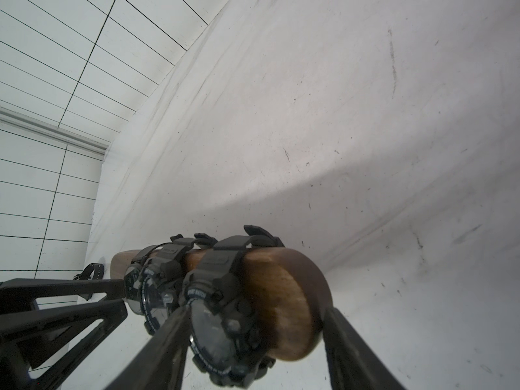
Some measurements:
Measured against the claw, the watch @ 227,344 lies left.
